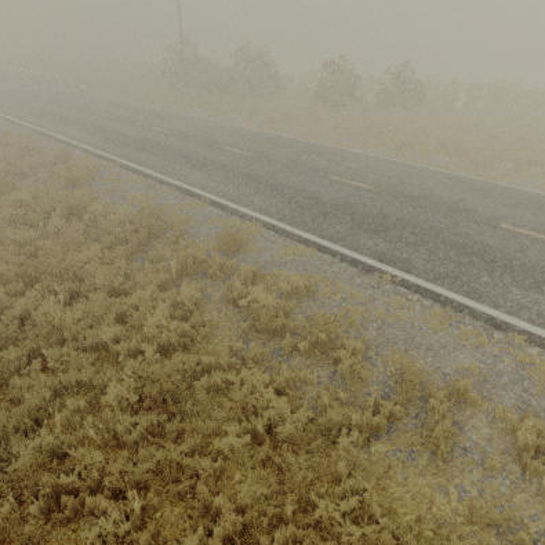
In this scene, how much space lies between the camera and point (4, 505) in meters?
4.84

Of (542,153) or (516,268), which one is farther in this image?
(542,153)

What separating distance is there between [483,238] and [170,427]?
7.98 metres

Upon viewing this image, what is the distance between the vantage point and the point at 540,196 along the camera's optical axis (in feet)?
40.8

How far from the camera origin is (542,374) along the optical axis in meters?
6.26

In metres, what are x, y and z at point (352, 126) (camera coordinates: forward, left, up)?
(22.70, -4.19, 7.49)

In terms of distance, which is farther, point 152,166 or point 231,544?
point 152,166

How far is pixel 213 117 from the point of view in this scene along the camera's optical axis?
85.5ft

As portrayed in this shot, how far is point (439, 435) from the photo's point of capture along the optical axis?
16.5 feet

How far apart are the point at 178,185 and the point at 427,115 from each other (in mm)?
15611

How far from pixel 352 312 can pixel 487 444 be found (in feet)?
10.8

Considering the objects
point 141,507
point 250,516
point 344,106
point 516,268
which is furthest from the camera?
point 344,106

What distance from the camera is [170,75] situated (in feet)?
112

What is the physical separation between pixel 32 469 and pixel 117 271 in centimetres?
458

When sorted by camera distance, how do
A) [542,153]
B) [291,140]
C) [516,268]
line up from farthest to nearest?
1. [291,140]
2. [542,153]
3. [516,268]

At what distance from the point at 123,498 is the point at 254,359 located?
262 centimetres

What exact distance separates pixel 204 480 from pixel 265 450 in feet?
2.57

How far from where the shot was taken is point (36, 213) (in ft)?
42.9

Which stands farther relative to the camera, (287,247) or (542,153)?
(542,153)

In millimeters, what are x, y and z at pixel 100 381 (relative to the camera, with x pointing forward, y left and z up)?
(6646, 2465, -1592)

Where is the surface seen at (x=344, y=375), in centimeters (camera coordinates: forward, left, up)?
(658, -111, -158)

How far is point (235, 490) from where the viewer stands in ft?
16.3
